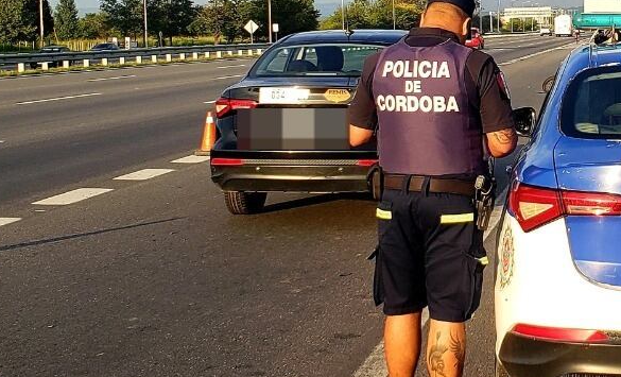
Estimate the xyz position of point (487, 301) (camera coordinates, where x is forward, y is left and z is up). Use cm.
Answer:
(719, -103, -65)

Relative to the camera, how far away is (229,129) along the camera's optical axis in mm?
9677

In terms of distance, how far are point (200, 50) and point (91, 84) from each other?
32.0m

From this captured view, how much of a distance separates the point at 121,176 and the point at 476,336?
283 inches

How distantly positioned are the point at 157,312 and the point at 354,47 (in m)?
4.16

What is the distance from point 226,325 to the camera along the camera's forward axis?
6.55 meters

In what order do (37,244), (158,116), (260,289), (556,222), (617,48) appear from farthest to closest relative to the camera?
(158,116) > (37,244) > (260,289) > (617,48) > (556,222)

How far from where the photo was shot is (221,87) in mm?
30419

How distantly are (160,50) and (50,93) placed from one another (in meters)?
32.2

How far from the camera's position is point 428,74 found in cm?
460

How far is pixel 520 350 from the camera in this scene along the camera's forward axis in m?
4.35

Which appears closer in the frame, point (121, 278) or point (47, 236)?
point (121, 278)

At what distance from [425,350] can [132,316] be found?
5.50 ft

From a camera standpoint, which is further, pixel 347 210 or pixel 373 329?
pixel 347 210

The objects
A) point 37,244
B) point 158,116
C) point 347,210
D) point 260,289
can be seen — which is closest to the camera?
point 260,289

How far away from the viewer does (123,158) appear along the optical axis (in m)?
14.5

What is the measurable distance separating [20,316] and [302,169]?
3.12 metres

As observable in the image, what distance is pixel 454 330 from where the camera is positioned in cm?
471

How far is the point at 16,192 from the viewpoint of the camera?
11.7m

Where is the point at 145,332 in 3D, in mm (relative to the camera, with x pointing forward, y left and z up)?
(6418, 849, -744)

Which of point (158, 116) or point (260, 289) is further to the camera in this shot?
point (158, 116)

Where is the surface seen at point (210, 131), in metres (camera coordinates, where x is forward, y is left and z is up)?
(10.51, 0.85, 0.49)

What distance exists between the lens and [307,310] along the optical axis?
22.7 feet
